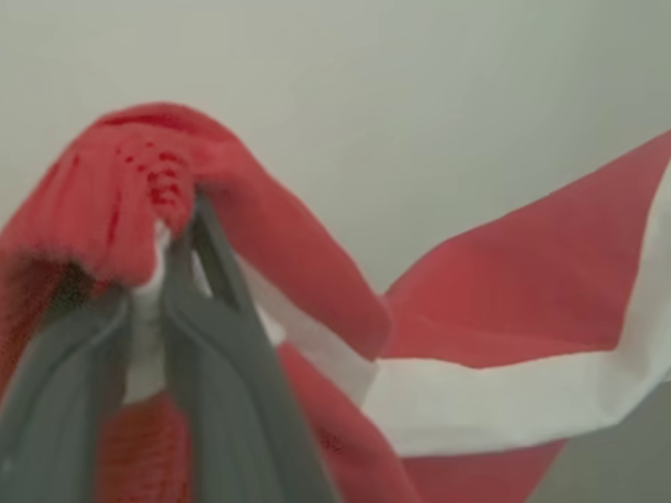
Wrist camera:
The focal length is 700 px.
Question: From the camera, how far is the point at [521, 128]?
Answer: 49.2 centimetres

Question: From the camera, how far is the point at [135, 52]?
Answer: 24.5 centimetres

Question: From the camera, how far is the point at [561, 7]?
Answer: 47.5 centimetres

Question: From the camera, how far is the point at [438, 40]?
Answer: 38.8 centimetres

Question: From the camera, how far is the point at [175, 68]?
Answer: 26.1 centimetres

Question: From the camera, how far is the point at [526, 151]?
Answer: 50.8 centimetres

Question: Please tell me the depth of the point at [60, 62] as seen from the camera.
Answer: 22.2 centimetres

